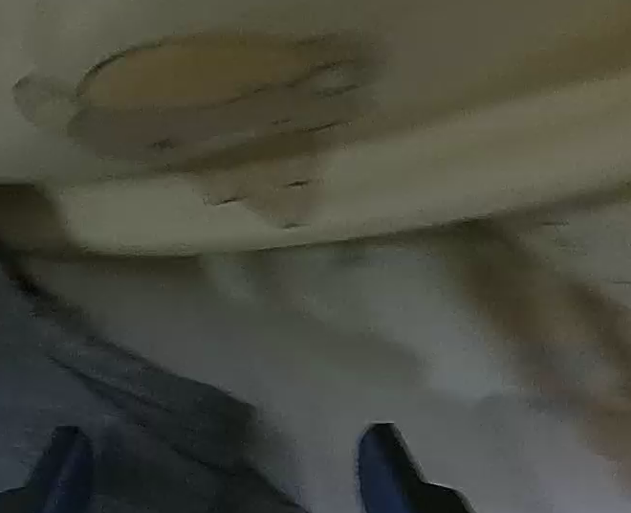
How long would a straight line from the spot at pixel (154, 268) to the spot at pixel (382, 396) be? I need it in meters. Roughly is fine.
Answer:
0.08 meters
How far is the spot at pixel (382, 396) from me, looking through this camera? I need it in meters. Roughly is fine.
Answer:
0.15 meters
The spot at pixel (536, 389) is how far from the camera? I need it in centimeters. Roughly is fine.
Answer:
14 centimeters
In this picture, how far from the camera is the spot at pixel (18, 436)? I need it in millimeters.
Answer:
138 millimeters
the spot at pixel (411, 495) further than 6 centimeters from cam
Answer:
yes
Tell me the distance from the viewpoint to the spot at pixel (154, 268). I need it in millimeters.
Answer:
170 millimeters
